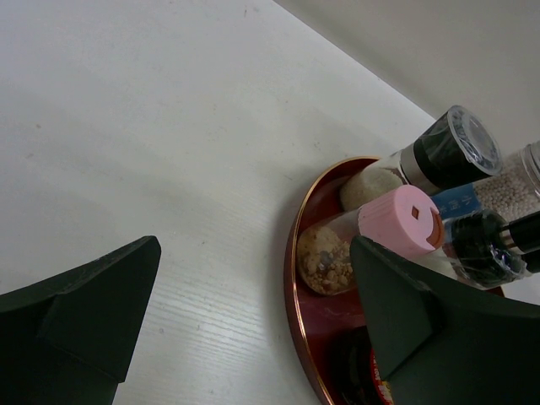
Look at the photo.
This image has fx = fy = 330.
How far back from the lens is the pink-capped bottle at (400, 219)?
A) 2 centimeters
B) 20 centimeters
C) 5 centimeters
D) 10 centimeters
B
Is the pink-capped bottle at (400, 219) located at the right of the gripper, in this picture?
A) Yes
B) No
A
